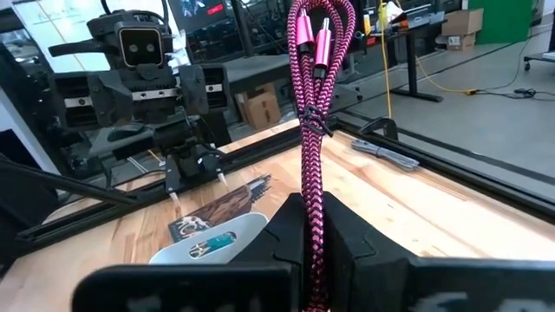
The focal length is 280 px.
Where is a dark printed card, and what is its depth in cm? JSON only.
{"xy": [231, 204], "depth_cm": 51.2}
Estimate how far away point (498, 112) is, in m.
2.416
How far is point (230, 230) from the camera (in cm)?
34.4
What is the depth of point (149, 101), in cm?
33.6
